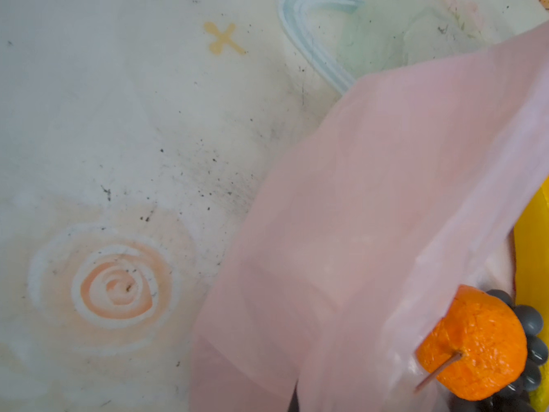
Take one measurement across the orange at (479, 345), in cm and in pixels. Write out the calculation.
Physical span ≈ 5.1 cm
Edge pixels: (449, 389), (507, 305)
Span in the image = √((507 − 449)² + (389 − 305)²) = 102 px
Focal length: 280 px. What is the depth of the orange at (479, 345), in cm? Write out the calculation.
Depth = focal length × physical span ÷ span in the image = 280 × 5.1 ÷ 102 = 14.0 cm
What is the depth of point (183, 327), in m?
0.123
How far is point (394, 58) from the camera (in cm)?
21.0
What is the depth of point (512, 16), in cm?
30.0
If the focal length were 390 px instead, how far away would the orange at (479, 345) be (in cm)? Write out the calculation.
Depth = focal length × physical span ÷ span in the image = 390 × 5.1 ÷ 102 = 19.5 cm
